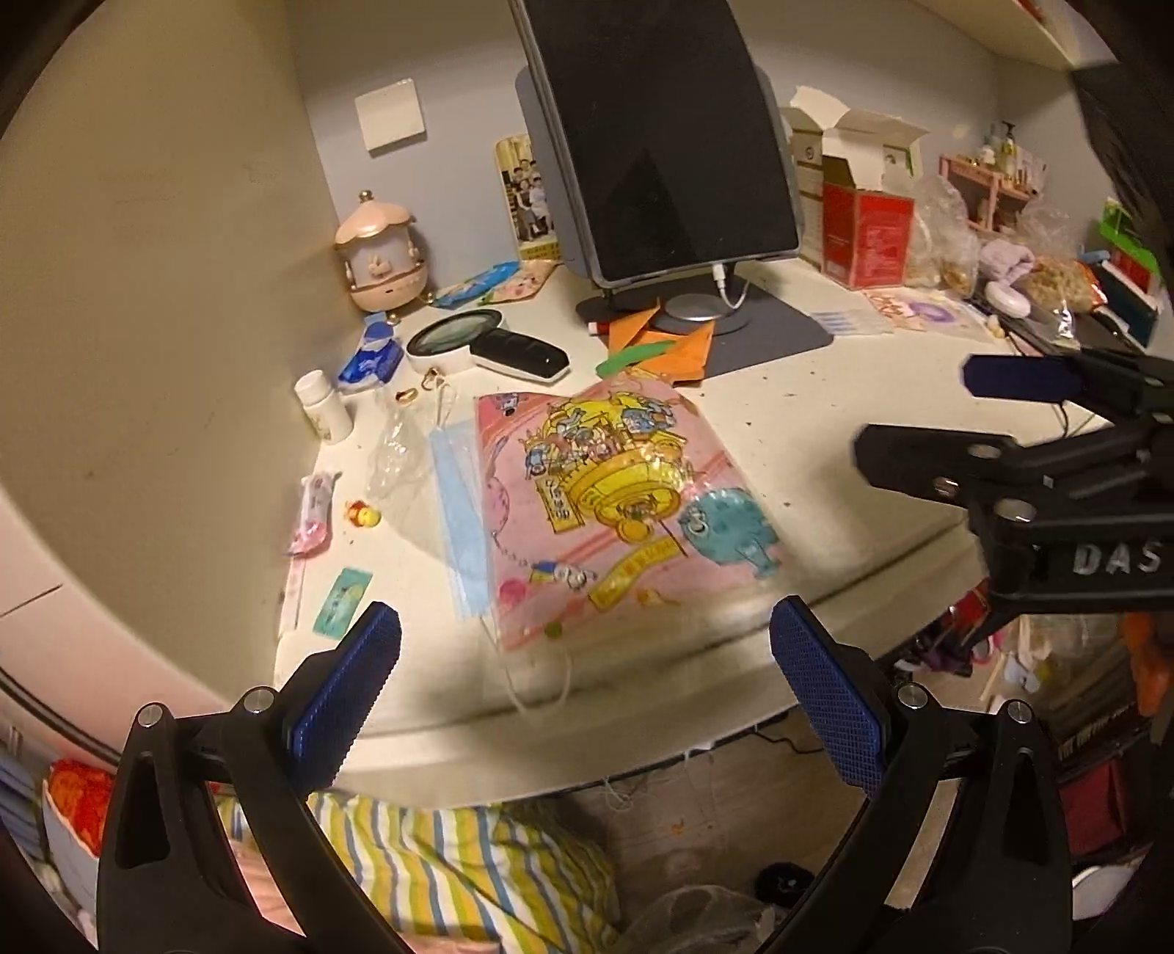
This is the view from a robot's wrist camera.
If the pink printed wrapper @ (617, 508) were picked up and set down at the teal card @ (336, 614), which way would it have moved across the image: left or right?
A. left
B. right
A
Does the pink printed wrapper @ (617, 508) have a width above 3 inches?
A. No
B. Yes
B
